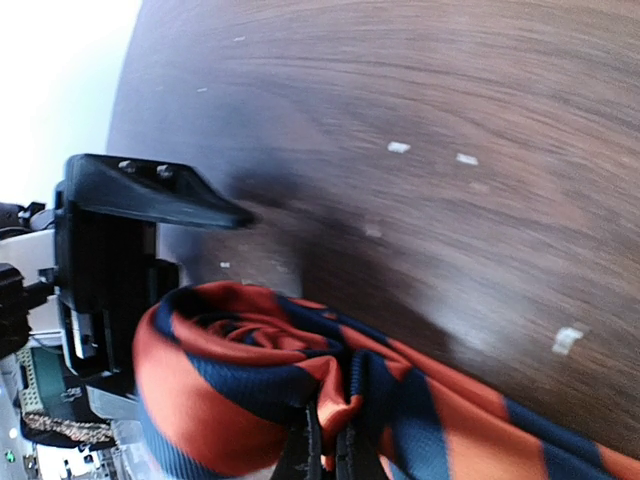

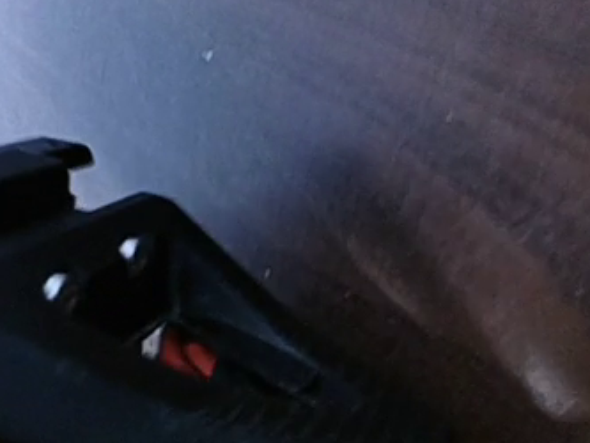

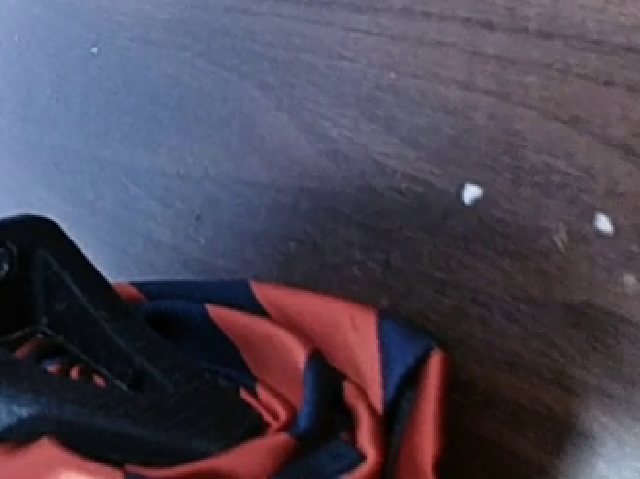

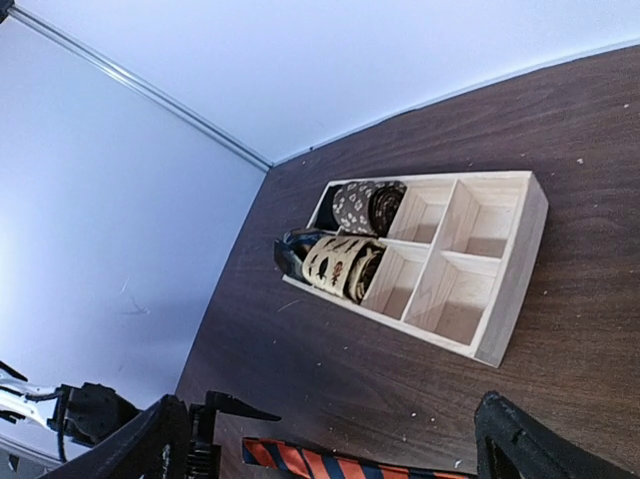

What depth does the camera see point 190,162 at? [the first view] I'd estimate 200 mm.
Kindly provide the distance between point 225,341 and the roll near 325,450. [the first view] Around 38 mm.
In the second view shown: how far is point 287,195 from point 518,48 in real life 61 mm
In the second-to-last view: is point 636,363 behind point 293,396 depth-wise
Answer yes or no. No
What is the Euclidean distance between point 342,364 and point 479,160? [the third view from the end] approx 40 mm
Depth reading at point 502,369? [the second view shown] About 85 mm from the camera.
